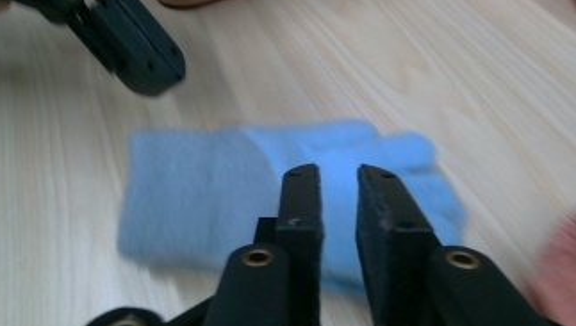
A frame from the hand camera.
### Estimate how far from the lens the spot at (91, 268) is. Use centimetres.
Seen from the camera, the spot at (91, 268) lies at a depth of 16.5 cm.

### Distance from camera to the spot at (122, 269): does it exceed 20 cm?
No.

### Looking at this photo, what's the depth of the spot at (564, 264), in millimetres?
The z-distance from the camera to the spot at (564, 264) is 130 mm.

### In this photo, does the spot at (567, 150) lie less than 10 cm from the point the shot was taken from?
No.

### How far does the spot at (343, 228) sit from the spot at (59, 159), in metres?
The vector from the spot at (59, 159) to the spot at (343, 228) has a length of 0.148 m.

